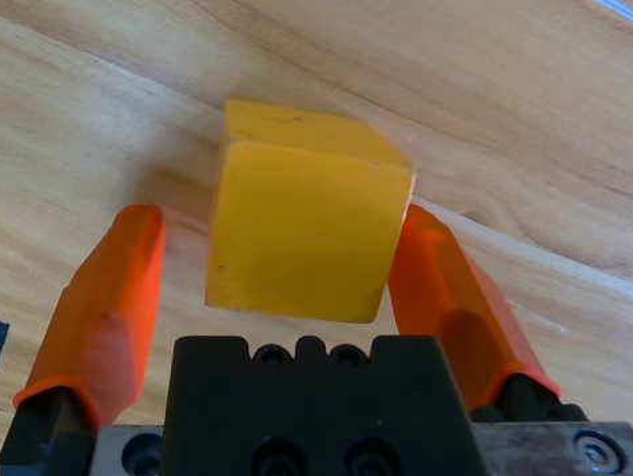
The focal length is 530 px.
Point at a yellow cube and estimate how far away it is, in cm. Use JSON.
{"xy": [303, 213], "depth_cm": 10.9}
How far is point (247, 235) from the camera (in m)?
0.11
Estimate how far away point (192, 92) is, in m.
0.14
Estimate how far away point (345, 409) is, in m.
0.07
